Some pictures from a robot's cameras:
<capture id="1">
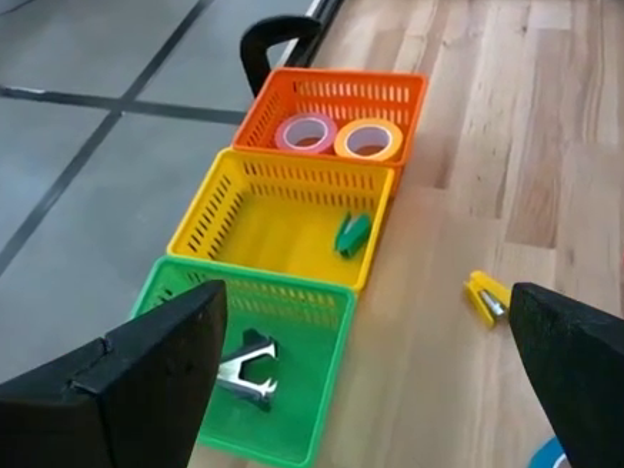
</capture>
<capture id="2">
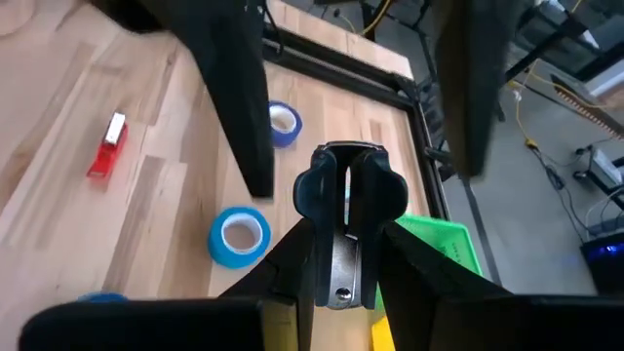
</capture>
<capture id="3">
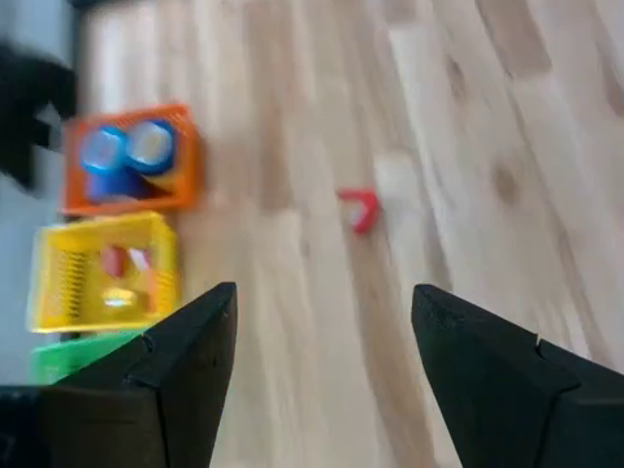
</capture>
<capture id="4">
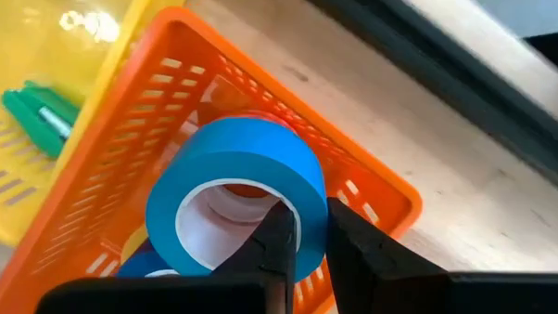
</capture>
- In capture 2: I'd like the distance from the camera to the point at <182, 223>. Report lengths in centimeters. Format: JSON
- {"value_cm": 32.8}
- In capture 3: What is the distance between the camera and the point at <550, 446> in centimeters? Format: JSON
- {"value_cm": 6.1}
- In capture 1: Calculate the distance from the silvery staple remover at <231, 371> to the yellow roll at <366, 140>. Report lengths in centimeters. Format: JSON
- {"value_cm": 23.8}
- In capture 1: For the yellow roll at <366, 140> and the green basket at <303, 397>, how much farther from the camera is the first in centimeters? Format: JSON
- {"value_cm": 11.0}
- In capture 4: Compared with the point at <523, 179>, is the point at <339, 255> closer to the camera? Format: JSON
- {"value": true}
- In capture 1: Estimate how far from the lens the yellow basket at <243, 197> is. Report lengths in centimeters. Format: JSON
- {"value_cm": 43.0}
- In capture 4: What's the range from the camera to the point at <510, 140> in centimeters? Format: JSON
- {"value_cm": 14.1}
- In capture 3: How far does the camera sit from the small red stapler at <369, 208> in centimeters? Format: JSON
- {"value_cm": 39.9}
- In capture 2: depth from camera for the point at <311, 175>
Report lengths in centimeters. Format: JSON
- {"value_cm": 9.3}
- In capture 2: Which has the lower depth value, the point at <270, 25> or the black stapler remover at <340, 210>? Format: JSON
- {"value": "black stapler remover at <340, 210>"}
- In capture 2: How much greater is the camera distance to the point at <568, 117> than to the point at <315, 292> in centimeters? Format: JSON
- {"value_cm": 340.0}
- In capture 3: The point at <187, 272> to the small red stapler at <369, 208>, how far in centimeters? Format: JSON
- {"value_cm": 20.7}
